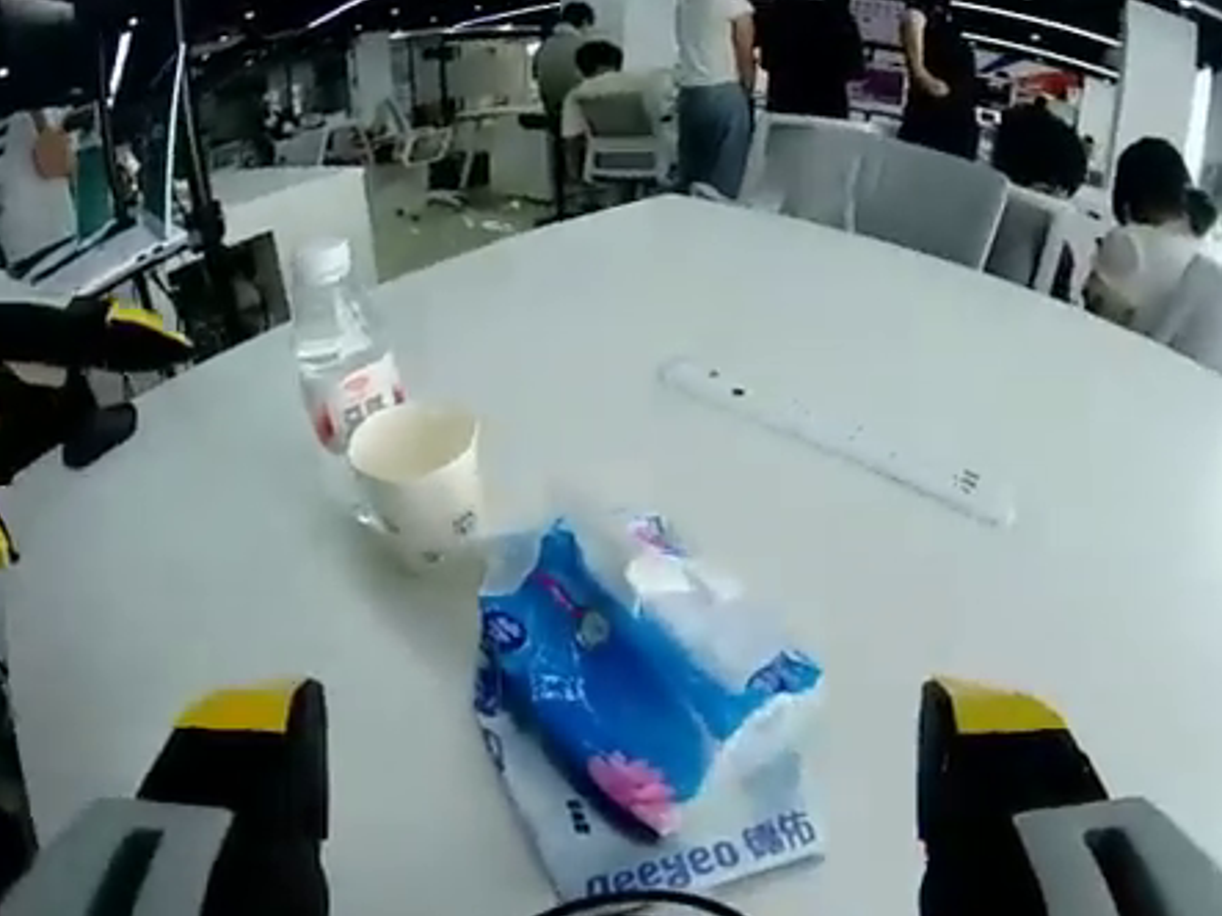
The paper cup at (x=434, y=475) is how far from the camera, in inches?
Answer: 11.1 in
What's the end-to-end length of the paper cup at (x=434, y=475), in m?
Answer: 0.094 m
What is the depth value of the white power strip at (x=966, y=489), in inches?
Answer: 14.7 in
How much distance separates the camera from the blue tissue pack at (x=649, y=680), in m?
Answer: 0.205 m
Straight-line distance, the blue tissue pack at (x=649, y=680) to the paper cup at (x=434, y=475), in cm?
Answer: 14.6 cm
